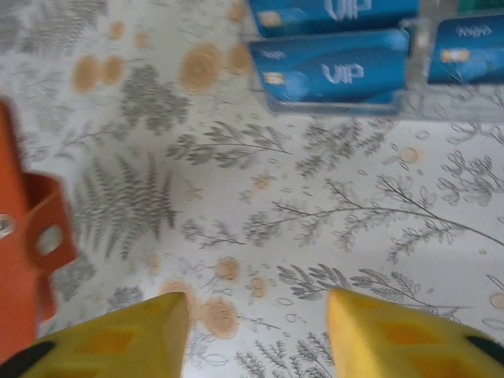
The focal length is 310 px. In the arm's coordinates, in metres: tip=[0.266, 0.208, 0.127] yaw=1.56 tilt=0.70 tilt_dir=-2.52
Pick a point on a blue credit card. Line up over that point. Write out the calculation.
Blue credit card: at (349, 67)
Going straight down, the gripper lands at: (337, 260)
Error right in the picture ≈ 0.019 m
Error up in the picture ≈ 0.108 m
Picture right, in the arm's axes = (cos(yaw), sin(yaw)) = (cos(1.56), sin(1.56)) = (0.011, 1.000)
Picture up, in the arm's axes = (-sin(yaw), cos(yaw)) = (-1.000, 0.011)
Move = error right × picture right + error up × picture up = 0.019 × (0.011, 1.000) + 0.108 × (-1.000, 0.011) = (-0.108, 0.020) m
Goal = tip + move = (0.266, 0.208) + (-0.108, 0.020) = (0.158, 0.228) m
Length of the move = √((-0.108)² + 0.020²) = 0.110 m
Lined up already (within 0.02 m)? 0.110 ≥ 0.02, so no
